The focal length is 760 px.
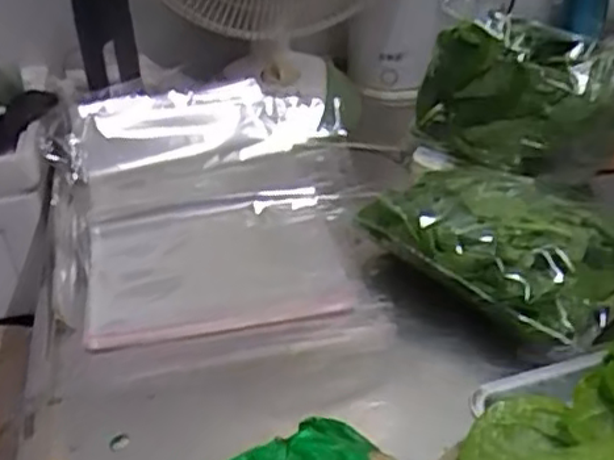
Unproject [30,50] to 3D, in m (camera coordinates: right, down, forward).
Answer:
(-0.376, -0.245, 1.027)

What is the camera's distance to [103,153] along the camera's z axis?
901mm

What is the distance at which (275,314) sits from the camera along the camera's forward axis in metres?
0.719

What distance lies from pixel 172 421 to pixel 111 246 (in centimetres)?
45.9

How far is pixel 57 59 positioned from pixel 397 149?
1.519 ft

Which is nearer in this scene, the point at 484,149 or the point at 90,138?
the point at 484,149

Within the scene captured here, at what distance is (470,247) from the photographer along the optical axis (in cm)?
66.5

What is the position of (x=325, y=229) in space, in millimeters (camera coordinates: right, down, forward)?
(20, -1, 811)

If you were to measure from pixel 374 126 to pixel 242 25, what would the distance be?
1.657 ft

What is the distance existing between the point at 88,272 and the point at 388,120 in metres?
0.515

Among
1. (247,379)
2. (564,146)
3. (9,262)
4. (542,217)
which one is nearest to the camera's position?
(542,217)

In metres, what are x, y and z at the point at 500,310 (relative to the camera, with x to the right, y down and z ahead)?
(0.162, 0.068, 0.640)

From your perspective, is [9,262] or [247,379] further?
[247,379]

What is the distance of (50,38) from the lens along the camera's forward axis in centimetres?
99.4

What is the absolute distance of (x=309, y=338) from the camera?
683mm

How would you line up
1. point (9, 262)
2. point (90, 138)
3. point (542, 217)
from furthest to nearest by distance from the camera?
point (9, 262)
point (90, 138)
point (542, 217)

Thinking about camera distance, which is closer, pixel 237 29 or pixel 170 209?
pixel 237 29

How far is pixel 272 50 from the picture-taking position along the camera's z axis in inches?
40.55

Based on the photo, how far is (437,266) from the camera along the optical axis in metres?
0.682

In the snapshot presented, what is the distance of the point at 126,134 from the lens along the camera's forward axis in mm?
946

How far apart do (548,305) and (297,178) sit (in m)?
0.350

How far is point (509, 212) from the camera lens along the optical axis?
2.254 feet

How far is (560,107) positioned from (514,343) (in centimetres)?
25.9
